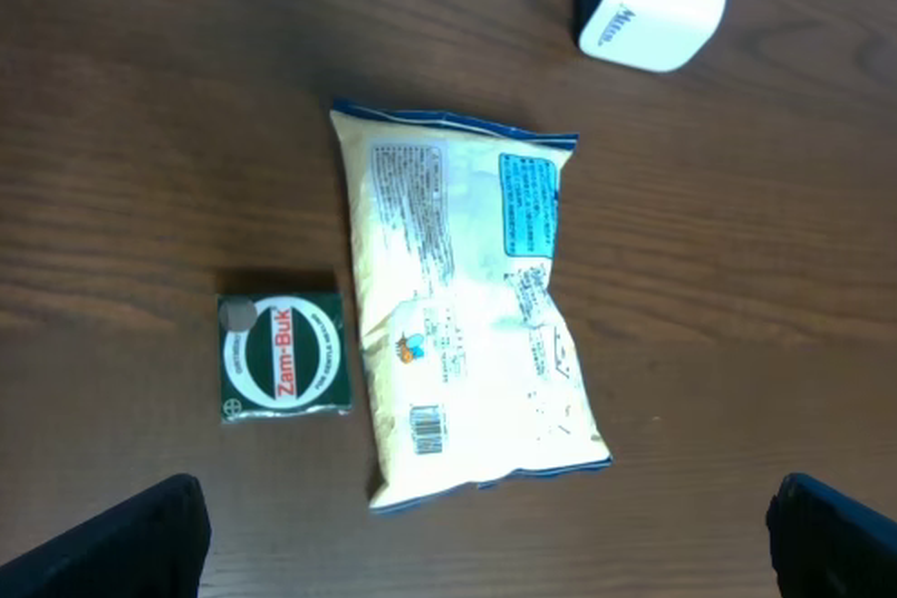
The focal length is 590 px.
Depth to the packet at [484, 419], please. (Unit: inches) Approximately 11.9 inches
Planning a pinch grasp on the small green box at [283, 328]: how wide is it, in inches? Approximately 2.3 inches
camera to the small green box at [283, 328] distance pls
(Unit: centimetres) Approximately 29.5 centimetres
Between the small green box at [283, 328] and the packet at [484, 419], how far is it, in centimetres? Approximately 11.1 centimetres
